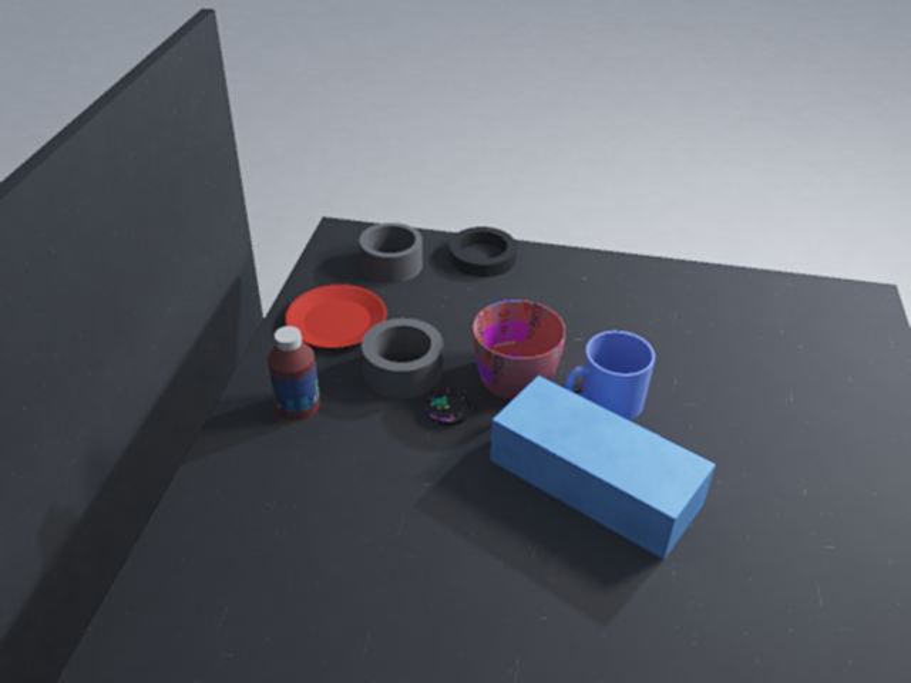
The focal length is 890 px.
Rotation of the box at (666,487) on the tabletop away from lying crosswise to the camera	38°
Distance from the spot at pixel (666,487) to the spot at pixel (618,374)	168 millimeters
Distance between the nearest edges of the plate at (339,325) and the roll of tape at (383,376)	20 millimeters
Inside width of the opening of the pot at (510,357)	115 millimeters
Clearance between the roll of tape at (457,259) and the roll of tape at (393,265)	44 millimeters
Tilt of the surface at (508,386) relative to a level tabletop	77°
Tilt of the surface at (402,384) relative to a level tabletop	90°
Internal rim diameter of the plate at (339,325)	136 millimeters
